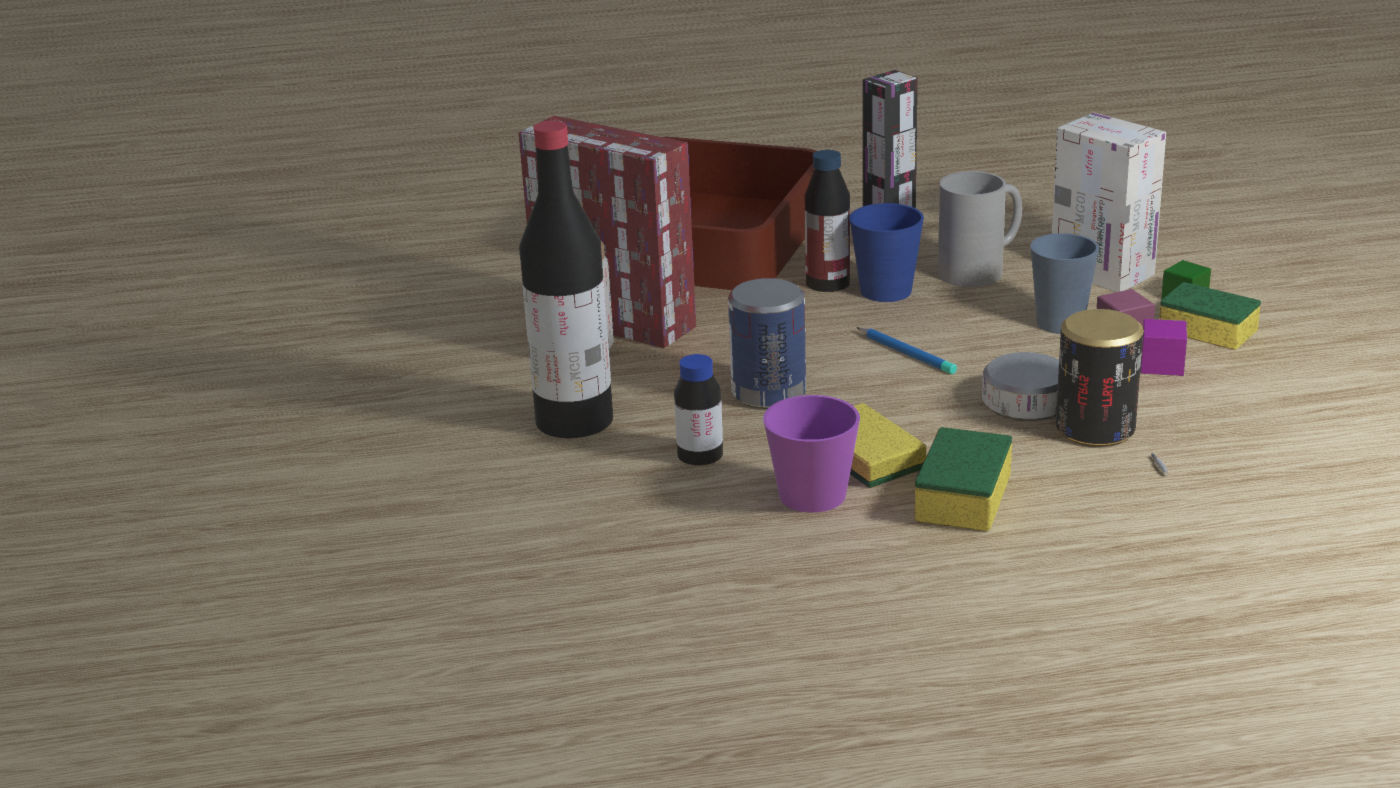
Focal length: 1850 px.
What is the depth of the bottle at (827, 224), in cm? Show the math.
Physical span ≈ 15.8 cm
Edges: (827, 150), (827, 291)
Span in the image = 291 - 150 = 141 px
Depth = focal length × physical span / span in the image = 1850 × 15.8 / 141 = 207.3 cm
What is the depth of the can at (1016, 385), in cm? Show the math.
Physical span ≈ 7.0 cm
Edges: (982, 384), (1056, 388)
Span in the image = √((1056 - 982)² + (388 - 384)²) = 74 px
Depth = focal length × physical span / span in the image = 1850 × 7.0 / 74 = 175.0 cm
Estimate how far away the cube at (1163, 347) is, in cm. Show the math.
Physical span ≈ 5.4 cm
Edges: (1162, 374), (1165, 320)
Span in the image = √((1165 - 1162)² + (374 - 320)²) = 54 px
Depth = focal length × physical span / span in the image = 1850 × 5.4 / 54 = 185.0 cm
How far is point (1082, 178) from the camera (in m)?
1.992
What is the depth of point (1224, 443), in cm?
171.6
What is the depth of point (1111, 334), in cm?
167.9
